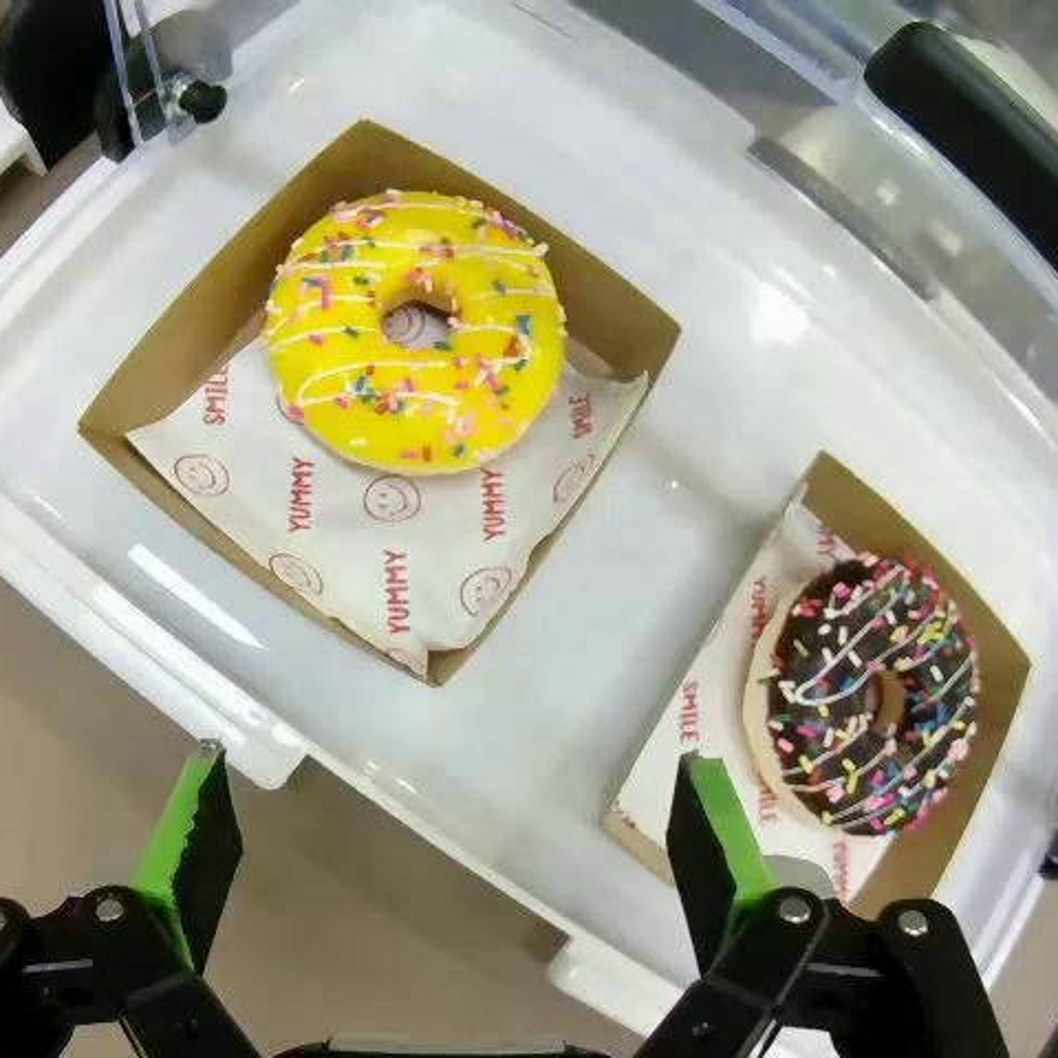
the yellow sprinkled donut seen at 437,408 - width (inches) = 3.6
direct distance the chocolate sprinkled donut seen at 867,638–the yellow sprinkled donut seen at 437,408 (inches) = 6.0
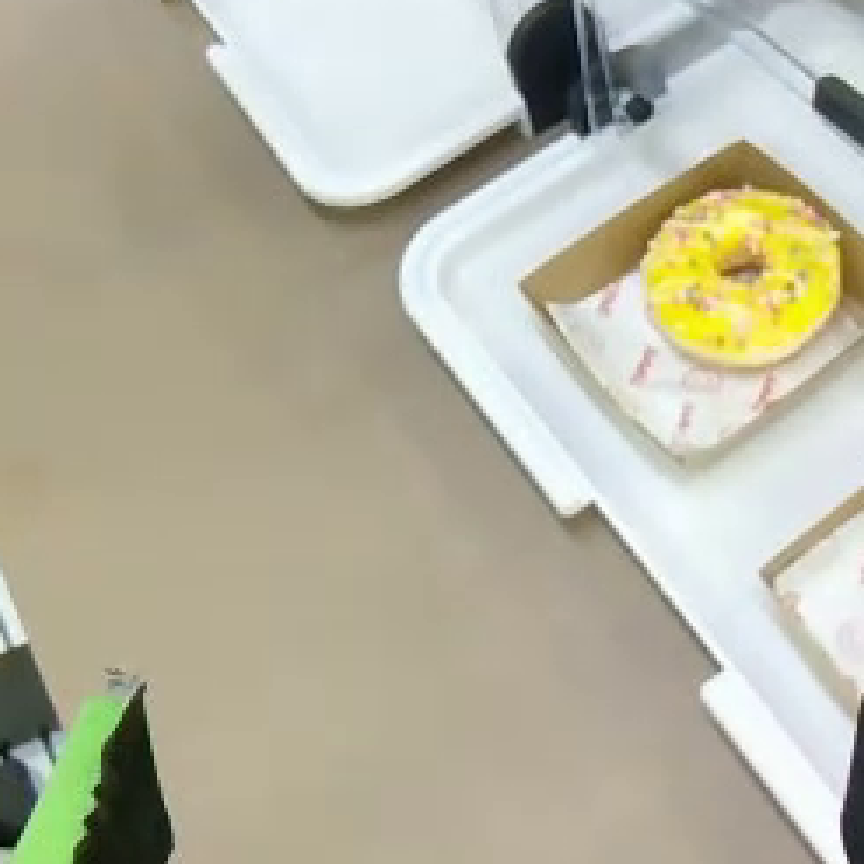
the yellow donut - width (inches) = 3.6
